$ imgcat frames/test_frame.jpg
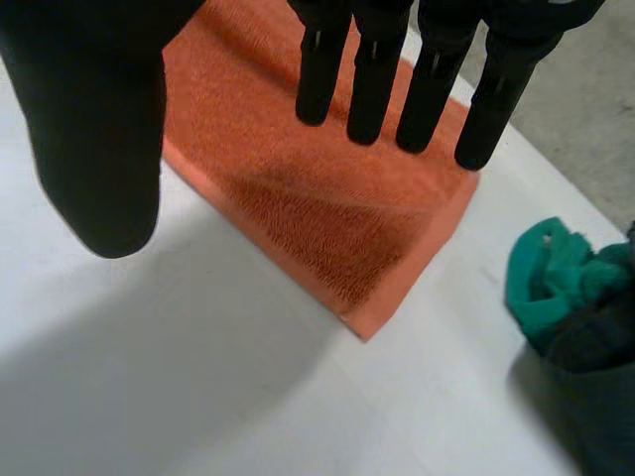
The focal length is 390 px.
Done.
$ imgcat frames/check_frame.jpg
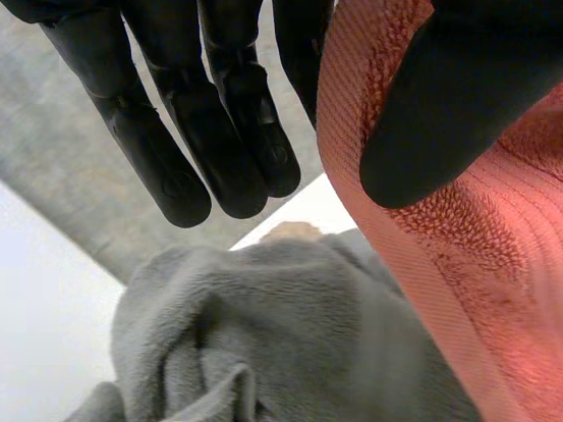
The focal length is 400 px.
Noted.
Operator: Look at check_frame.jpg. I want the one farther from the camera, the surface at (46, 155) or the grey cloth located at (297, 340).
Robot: surface at (46, 155)
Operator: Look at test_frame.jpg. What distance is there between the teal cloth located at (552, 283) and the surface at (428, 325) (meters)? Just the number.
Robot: 0.108
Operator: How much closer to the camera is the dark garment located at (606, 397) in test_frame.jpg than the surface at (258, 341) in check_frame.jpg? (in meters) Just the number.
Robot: 0.068
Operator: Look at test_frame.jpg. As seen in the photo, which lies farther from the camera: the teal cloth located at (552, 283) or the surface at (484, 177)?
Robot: surface at (484, 177)
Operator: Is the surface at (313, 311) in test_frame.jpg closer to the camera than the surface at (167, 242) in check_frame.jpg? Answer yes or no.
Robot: yes
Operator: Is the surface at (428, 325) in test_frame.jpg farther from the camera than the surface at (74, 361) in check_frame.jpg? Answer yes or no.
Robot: no
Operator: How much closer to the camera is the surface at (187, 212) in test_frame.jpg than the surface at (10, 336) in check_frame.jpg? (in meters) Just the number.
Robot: 0.257
